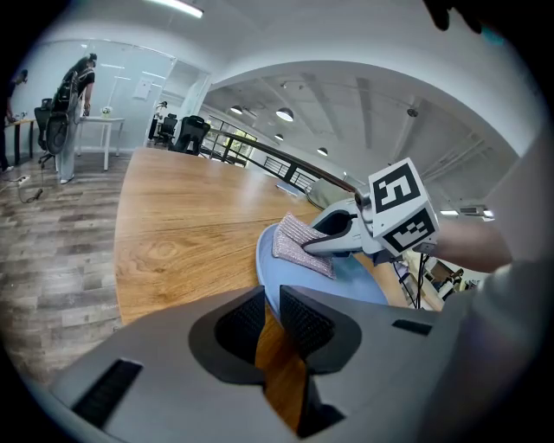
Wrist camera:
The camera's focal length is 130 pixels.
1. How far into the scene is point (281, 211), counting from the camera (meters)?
0.405 m
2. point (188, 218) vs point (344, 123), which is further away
point (344, 123)
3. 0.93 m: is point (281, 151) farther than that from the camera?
yes
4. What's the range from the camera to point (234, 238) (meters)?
0.197 m
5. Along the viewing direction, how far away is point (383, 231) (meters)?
0.105 m
